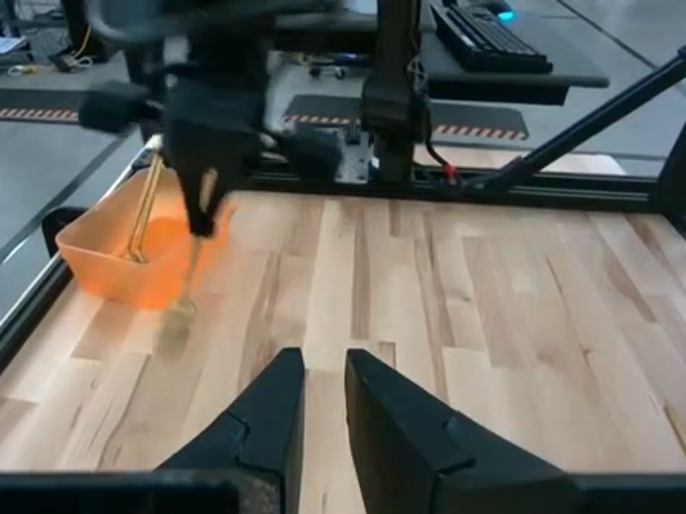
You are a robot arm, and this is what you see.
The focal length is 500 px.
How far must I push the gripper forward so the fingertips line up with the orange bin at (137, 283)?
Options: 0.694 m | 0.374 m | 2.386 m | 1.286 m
0.374 m
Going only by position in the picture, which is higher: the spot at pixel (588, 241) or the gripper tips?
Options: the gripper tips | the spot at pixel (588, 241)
the spot at pixel (588, 241)
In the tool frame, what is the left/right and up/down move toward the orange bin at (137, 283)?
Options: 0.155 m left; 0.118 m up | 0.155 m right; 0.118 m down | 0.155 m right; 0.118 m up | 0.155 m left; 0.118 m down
0.155 m left; 0.118 m down
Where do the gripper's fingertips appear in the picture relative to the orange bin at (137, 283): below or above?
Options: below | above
below
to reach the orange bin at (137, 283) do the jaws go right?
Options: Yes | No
No
